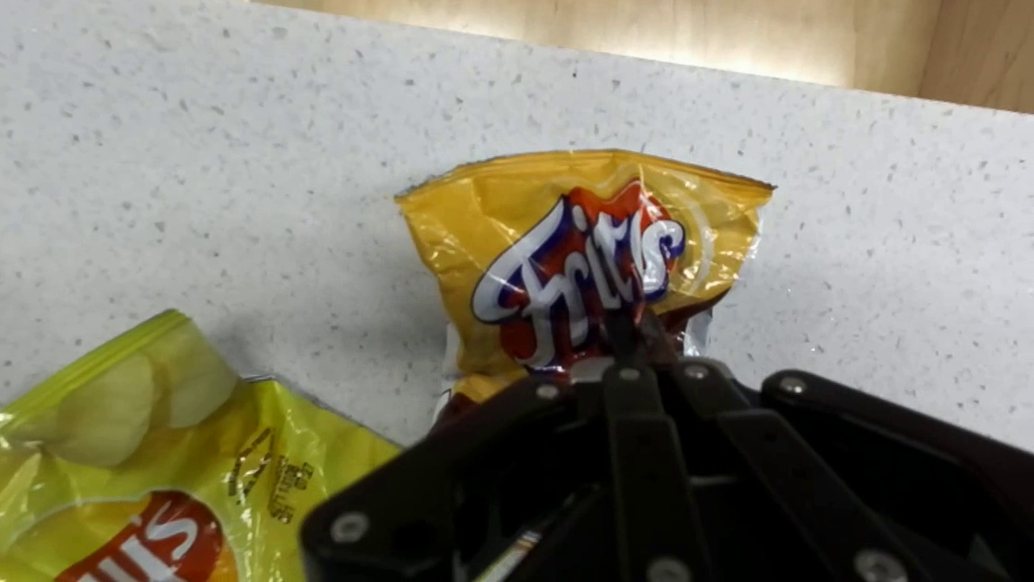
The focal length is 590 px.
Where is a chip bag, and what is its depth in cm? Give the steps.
Pixel: (565, 235)
Endpoints: (441, 292), (756, 212)
Apparent span = sqrt((756 - 441)**2 + (292 - 212)**2) = 325 px
Physical span ~ 9.0 cm
Depth = focal length * physical span / apparent span = 590 * 9.0 / 325 = 16.3 cm
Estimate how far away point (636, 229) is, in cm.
15.9
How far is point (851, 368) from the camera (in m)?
0.21
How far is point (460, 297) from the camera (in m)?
0.16
